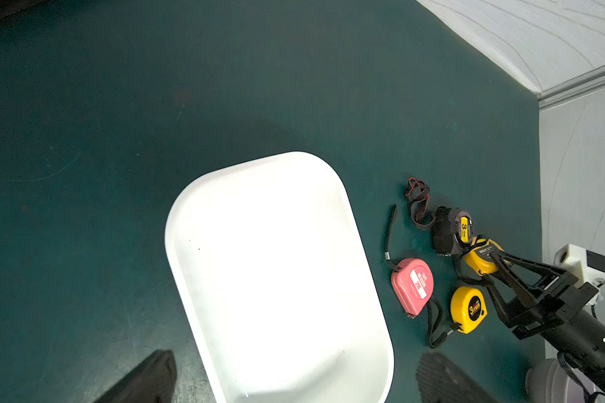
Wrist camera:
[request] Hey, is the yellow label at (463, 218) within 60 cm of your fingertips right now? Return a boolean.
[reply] True
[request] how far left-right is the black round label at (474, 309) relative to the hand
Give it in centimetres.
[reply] 25.9 cm right, more or less.
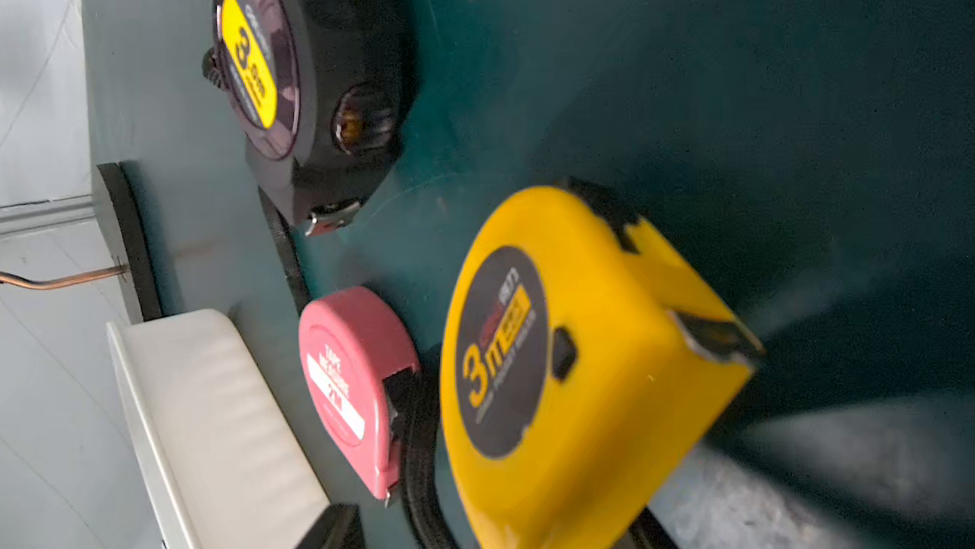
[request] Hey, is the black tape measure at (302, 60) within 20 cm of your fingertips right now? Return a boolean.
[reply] True
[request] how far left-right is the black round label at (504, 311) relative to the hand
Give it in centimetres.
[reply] 0.6 cm right, more or less.
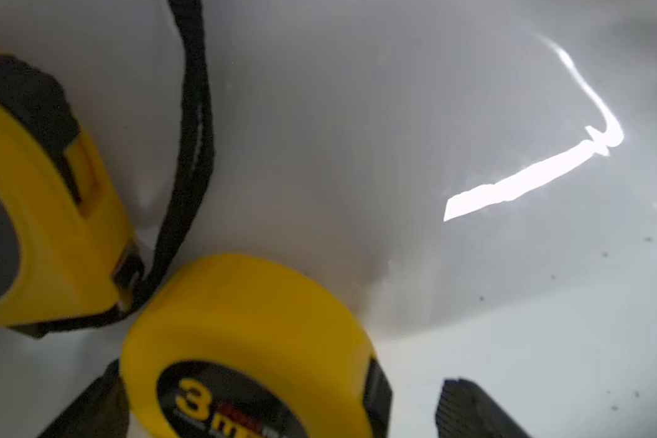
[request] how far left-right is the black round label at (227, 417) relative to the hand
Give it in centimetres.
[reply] 1.2 cm left, more or less.
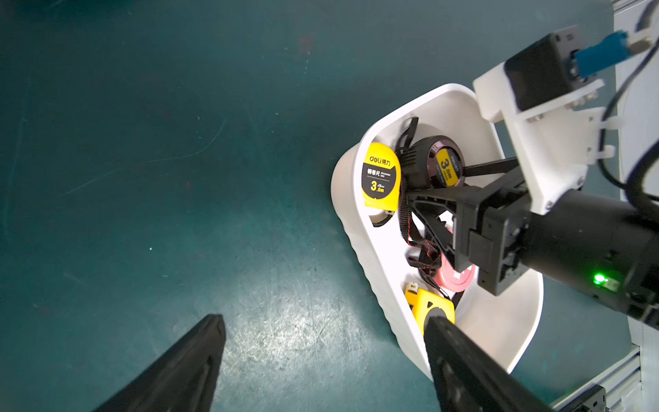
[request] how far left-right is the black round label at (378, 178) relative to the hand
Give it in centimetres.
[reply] 4.5 cm right, more or less.
